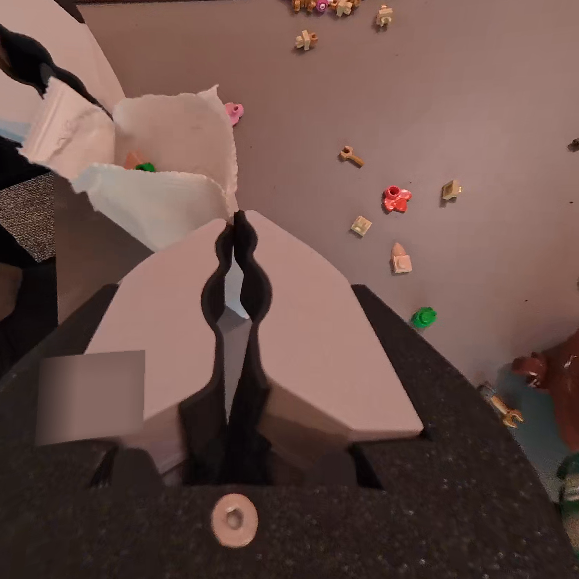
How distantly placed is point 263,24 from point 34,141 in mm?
178

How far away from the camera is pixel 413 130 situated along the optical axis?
0.227m

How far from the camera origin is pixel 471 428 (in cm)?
7.2

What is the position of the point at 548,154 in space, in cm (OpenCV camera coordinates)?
(13.8, -7.4, 22.5)

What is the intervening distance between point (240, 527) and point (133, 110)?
152 mm

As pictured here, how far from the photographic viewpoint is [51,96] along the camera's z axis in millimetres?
135

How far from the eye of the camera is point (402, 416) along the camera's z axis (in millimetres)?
72

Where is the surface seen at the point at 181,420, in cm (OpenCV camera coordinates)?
(-1.9, 2.2, 6.8)

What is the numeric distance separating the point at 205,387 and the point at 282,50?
23.8cm

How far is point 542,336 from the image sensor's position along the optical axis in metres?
0.204

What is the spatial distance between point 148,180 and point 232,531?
4.27 inches

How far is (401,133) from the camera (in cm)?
22.6

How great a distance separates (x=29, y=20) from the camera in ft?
0.506

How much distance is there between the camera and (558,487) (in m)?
0.190

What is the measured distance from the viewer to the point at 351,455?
0.066 meters

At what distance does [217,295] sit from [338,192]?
13.8 centimetres

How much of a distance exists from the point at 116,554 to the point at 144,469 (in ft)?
0.040

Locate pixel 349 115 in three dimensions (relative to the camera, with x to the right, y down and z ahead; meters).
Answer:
(0.034, -0.104, 0.228)
